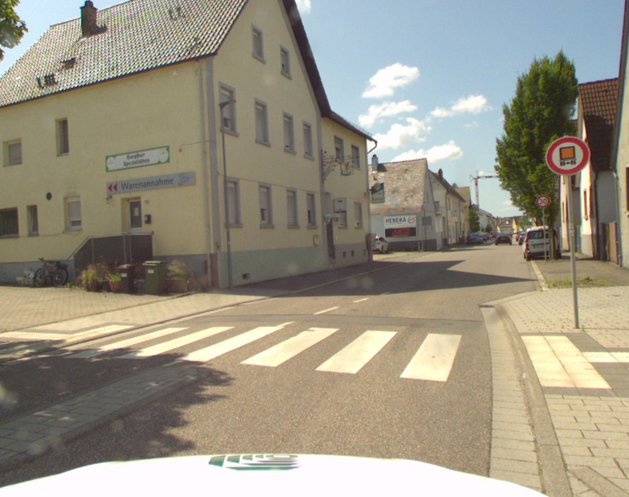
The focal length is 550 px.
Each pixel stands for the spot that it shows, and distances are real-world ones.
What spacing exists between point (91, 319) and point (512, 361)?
9.08 metres

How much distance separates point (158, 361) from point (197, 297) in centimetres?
926

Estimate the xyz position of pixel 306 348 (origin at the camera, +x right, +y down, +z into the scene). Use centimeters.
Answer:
(-18, 138, 773)

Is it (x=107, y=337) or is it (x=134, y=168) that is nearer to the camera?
(x=107, y=337)

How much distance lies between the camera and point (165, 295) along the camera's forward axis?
1683 cm

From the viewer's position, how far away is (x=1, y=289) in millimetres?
20144

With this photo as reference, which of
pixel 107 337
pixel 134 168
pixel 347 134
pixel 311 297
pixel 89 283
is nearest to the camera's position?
pixel 107 337

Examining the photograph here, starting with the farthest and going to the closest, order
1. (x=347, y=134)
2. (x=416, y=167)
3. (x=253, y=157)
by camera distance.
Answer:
(x=416, y=167)
(x=347, y=134)
(x=253, y=157)

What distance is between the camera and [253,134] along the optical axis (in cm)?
2149

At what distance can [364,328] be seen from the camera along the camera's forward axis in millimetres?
9541

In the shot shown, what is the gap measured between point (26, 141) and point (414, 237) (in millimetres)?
39576

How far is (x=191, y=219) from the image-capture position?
735 inches

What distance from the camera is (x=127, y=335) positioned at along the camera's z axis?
9851 mm

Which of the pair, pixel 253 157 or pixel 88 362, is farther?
pixel 253 157

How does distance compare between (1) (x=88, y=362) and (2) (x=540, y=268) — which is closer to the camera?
(1) (x=88, y=362)

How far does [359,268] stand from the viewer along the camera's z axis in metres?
29.1

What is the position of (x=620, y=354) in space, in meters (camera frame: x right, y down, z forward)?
(3.60, 1.25, 7.10)

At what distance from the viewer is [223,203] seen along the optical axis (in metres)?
19.1

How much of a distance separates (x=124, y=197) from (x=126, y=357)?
44.3ft

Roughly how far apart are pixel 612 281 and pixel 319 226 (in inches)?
569

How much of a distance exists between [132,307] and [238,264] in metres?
6.09

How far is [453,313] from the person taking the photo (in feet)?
37.3

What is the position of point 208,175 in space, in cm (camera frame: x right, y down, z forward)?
(-372, -246, 1836)
